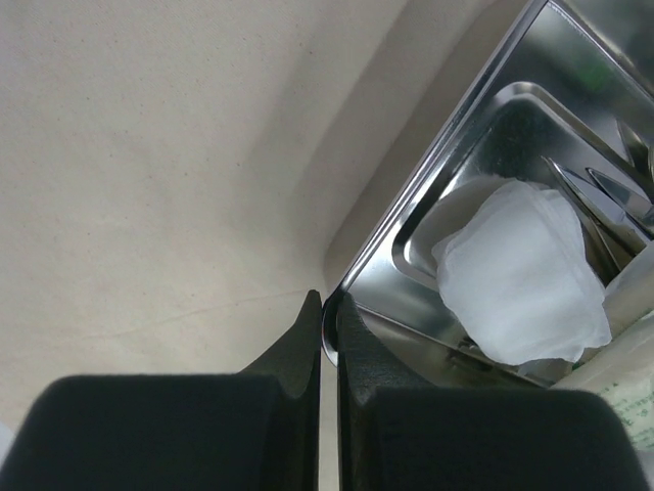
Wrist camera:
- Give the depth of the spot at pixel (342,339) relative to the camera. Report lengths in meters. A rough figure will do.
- 0.10 meters
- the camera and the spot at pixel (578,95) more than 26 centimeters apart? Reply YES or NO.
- NO
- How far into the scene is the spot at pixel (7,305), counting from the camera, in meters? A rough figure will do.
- 0.16 meters
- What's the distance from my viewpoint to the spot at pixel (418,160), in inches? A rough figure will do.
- 6 inches
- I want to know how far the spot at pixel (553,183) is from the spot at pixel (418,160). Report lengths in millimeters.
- 63 millimeters
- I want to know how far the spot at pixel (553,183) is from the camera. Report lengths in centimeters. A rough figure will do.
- 17 centimeters
